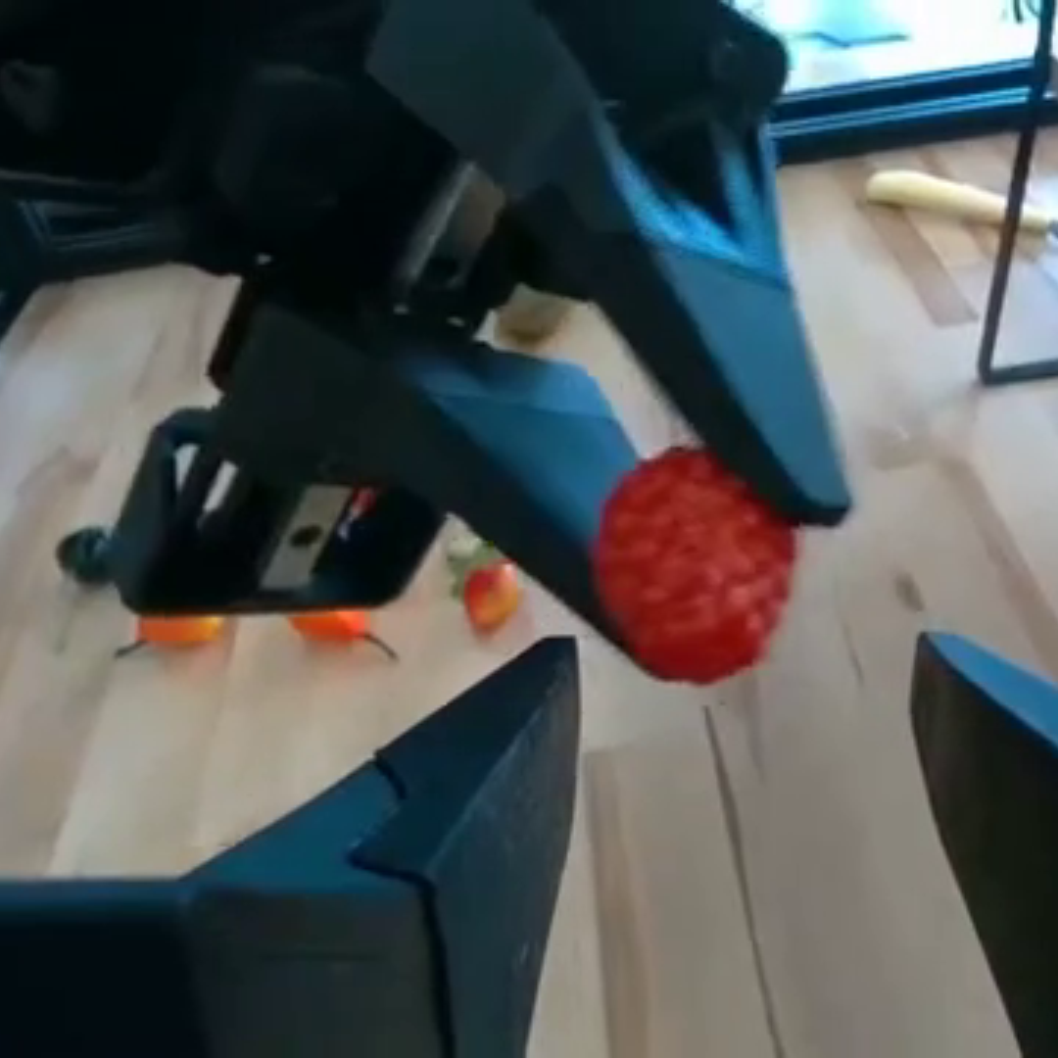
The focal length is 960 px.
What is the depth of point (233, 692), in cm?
35.5
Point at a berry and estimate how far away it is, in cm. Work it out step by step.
Position in the image: (689, 559)
Edges: (608, 499), (769, 641)
Size in pixels = sqrt((769 - 608)^2 + (641 - 499)^2) = 215 px
Actual size: about 2.2 cm
Depth = focal length * actual size / size in pixels = 960 * 2.2 / 215 = 9.8 cm
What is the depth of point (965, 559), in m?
0.368
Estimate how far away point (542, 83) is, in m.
0.109
